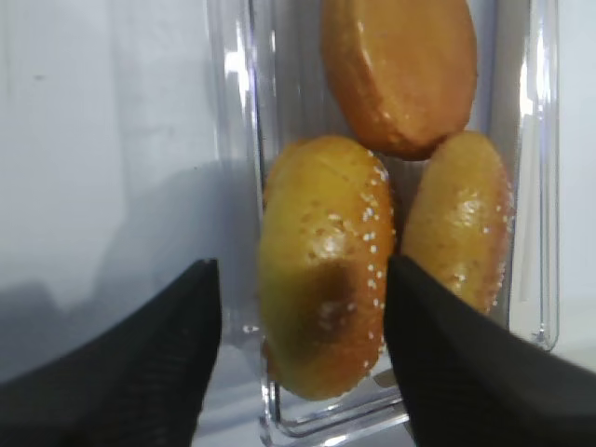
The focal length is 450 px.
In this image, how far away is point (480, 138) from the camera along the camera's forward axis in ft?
0.552

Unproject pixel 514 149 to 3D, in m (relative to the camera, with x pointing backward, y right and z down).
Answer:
(-0.224, 0.105, -0.026)

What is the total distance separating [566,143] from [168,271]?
23.3 centimetres

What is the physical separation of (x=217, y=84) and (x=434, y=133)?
0.284ft

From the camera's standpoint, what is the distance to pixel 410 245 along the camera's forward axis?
0.151 meters

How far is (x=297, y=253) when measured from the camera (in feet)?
0.418

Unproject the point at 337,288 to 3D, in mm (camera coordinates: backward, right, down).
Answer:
(-131, 11, 25)

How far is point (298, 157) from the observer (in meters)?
0.140

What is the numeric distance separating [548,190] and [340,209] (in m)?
0.186

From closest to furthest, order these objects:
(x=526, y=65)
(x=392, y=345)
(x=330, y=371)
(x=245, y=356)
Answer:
(x=392, y=345) → (x=330, y=371) → (x=245, y=356) → (x=526, y=65)

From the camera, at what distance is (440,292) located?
9.6 cm

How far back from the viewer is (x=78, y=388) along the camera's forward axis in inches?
2.40

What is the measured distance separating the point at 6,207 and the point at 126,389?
123 millimetres

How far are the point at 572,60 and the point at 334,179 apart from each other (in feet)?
0.680

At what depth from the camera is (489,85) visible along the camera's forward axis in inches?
9.41

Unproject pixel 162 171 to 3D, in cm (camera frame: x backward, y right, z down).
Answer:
(-17.5, -5.2, -1.2)

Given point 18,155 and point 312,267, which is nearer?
point 312,267

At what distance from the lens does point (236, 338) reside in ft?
0.630

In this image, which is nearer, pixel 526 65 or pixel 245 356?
pixel 245 356

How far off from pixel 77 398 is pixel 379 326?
0.336 feet

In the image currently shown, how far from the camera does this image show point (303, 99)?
19.6cm

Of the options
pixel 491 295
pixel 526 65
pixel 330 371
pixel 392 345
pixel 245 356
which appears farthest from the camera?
pixel 526 65
